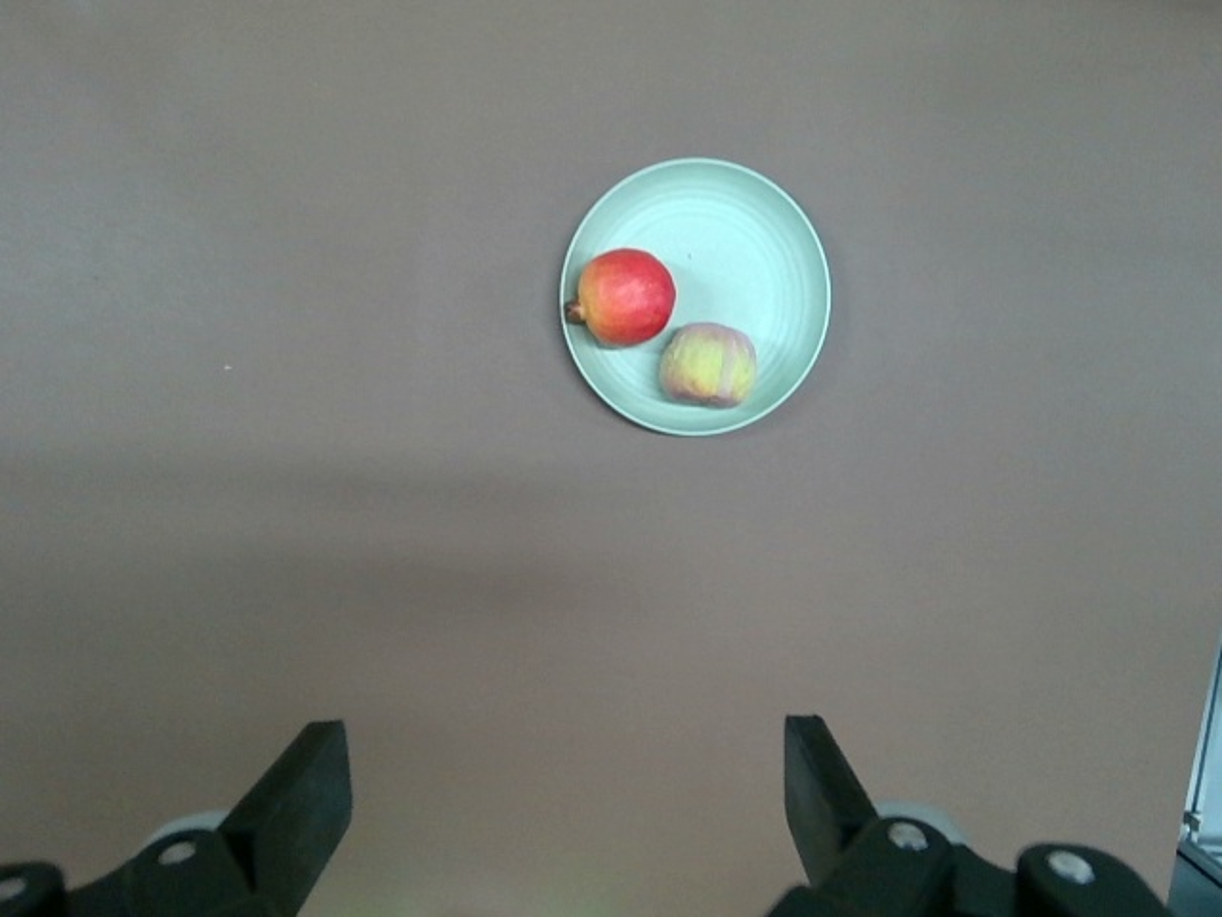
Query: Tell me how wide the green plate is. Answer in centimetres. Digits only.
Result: 22.6
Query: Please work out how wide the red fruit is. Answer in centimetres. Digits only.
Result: 7.6
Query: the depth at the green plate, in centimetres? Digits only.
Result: 62.3
